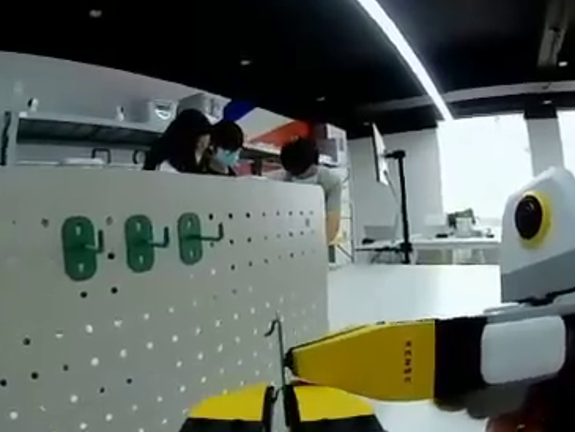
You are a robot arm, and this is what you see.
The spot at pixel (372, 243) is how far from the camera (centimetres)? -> 218.9 cm
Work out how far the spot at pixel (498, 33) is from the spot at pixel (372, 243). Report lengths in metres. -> 3.064 m
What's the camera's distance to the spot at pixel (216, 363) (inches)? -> 11.8 in
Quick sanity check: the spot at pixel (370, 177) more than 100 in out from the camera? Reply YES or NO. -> YES
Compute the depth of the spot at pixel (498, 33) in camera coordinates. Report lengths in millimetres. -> 2870 mm
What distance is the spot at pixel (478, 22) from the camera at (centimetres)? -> 273.0 cm
